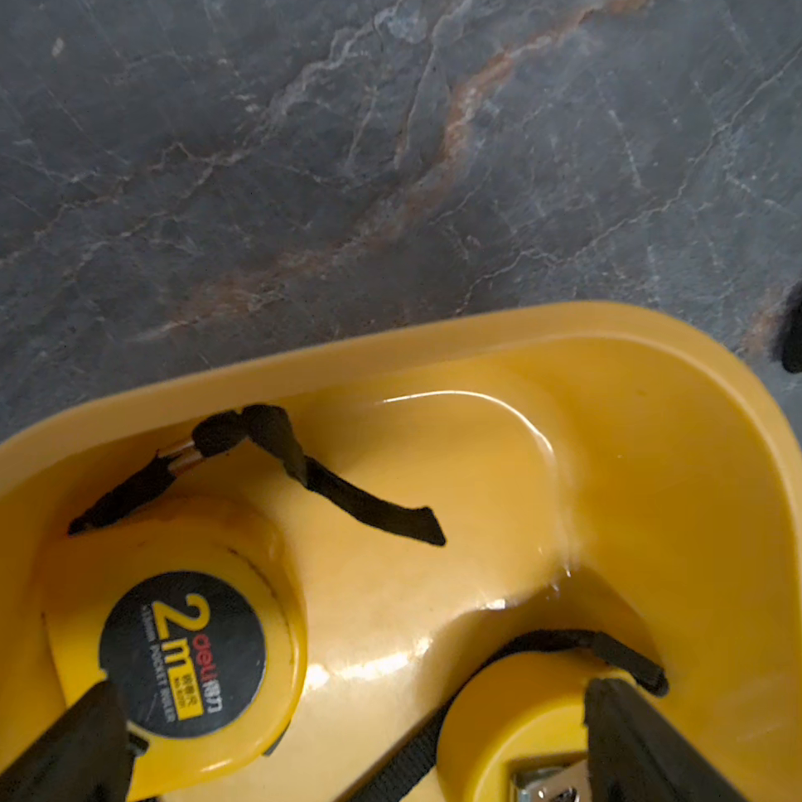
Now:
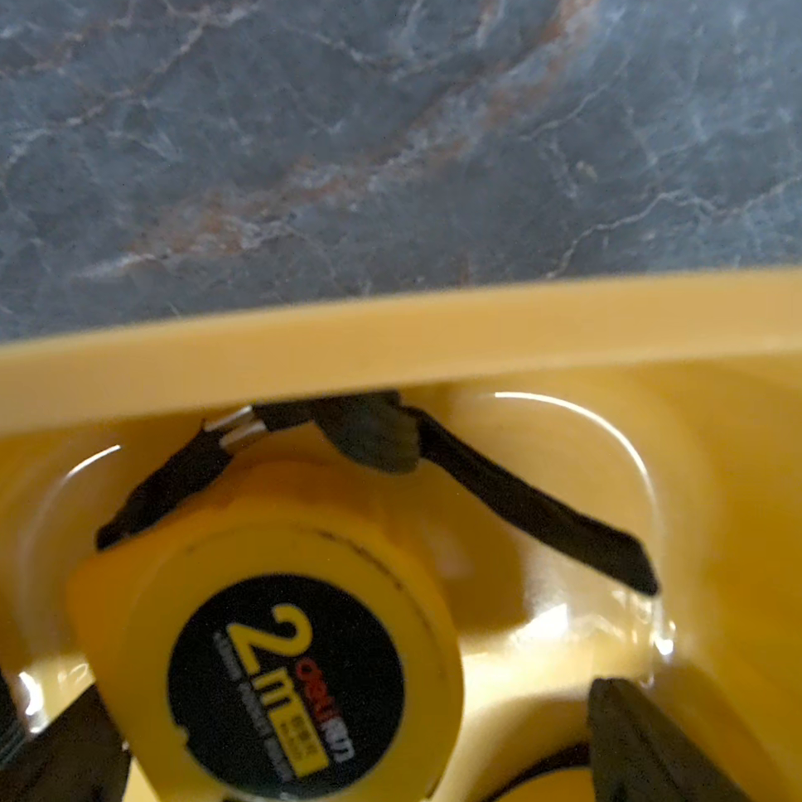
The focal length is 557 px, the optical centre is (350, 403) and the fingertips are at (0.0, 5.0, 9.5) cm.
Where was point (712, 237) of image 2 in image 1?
[557, 277]
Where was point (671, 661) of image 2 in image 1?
[569, 566]
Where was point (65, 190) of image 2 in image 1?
[120, 282]
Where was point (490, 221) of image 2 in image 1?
[415, 278]
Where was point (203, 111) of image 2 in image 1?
[216, 221]
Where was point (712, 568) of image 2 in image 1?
[586, 494]
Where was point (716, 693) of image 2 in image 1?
[602, 582]
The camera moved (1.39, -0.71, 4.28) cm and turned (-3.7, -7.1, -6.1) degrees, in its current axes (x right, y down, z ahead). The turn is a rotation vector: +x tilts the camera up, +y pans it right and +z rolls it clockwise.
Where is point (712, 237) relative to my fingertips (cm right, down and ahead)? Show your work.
Match in image 1: (557, 277)
Lens distortion: small
Without the rotation = (557, 277) rotated by (3.7, 7.1, 6.1) degrees = (659, 258)
Parallax in x = 659 - 712 = -53 px
Pixels from centre = 659 - 350 = 309 px
Depth = (focal length * move right - pixels from centre * move ahead) / parallax = (557 * 1.39 - 309 * 4.28) / (-53) = (774.23 - 1322.52) / (-53) = -548.29 / (-53) = 10.3 cm
Right of the camera ≈ 6.7 cm
Down from the camera ≈ -2.9 cm
Offset = (right, down, depth) - fingertips = (6.7, -2.9, 10.3) - (0.0, 5.0, 9.5) = (6.7, -7.9, 0.8) cm
Between the fingers? no
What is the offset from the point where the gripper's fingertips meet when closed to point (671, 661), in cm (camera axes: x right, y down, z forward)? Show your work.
Match in image 1: (569, 566)
Lens distortion: small
Without the rotation = (569, 566) rotated by (3.7, 7.1, 6.1) degrees = (630, 562)
Parallax in y = 562 - 661 = -99 px
Pixels from centre = 562 - 403 = 159 px
Depth = (focal length * move down - pixels from centre * move ahead) / parallax = (557 * (-0.71) - 159 * 4.28) / (-99) = (-395.47 - 680.52) / (-99) = -1075.99 / (-99) = 10.9 cm
Right of the camera ≈ 6.3 cm
Down from the camera ≈ 4.7 cm
Offset = (right, down, depth) - fingertips = (6.3, 4.7, 10.9) - (0.0, 5.0, 9.5) = (6.3, -0.3, 1.4) cm
Between the fingers? no
